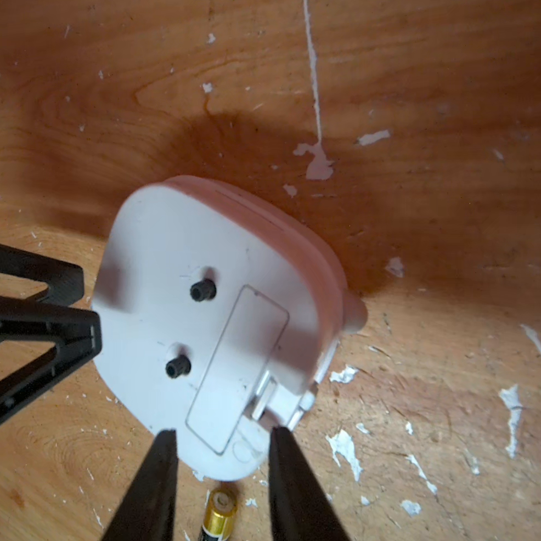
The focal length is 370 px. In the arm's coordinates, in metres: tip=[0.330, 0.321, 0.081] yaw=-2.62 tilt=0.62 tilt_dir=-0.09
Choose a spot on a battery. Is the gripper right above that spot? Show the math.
Battery: at (219, 517)
Where the gripper would land: (266, 405)
Offset right in the picture ~ -0.035 m
Offset up in the picture ~ -0.078 m
Picture right, in the arm's axes = (cos(yaw), sin(yaw)) = (cos(-2.62), sin(-2.62)) = (-0.867, -0.498)
Picture up, in the arm's axes = (-sin(yaw), cos(yaw)) = (0.498, -0.867)
Move = offset right * picture right + offset up * picture up = -0.035 * (-0.867, -0.498) + (-0.078) * (0.498, -0.867) = (-0.008, 0.085) m
New position = tip + move = (0.330, 0.321) + (-0.008, 0.085) = (0.322, 0.406) m
Length of the move = sqrt((-0.008)**2 + 0.085**2) = 0.085 m
Lined up (within 0.02 m)? 0.085 >= 0.02, so no
